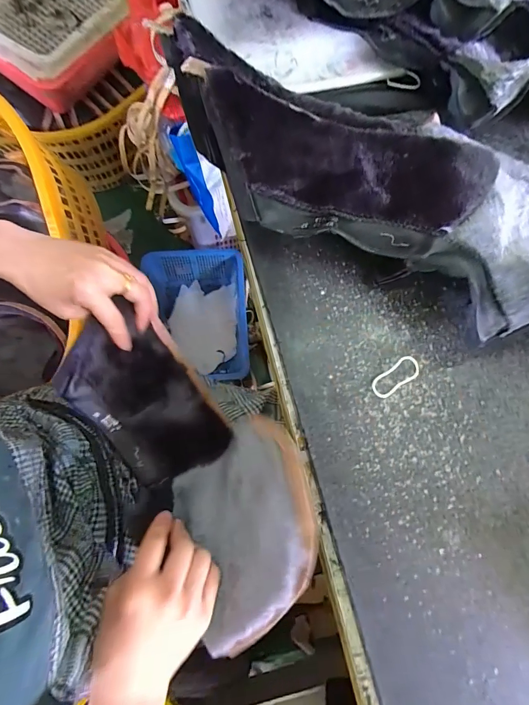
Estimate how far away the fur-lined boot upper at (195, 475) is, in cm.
36.3
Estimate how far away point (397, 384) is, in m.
0.338
